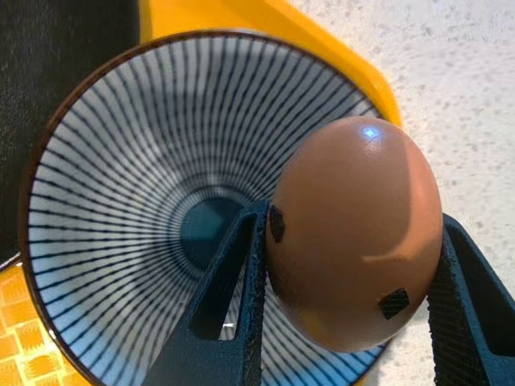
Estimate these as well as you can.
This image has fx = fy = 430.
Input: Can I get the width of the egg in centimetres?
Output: 4.0 cm
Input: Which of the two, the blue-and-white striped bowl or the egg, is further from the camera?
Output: The blue-and-white striped bowl
